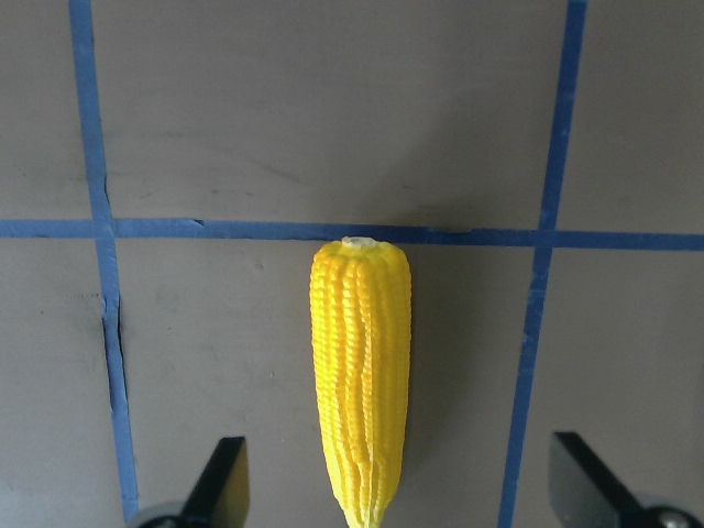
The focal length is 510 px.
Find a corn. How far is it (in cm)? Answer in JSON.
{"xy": [360, 275], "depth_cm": 23.9}
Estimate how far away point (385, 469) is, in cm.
27.4
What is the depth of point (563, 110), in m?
0.263
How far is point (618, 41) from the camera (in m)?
0.255
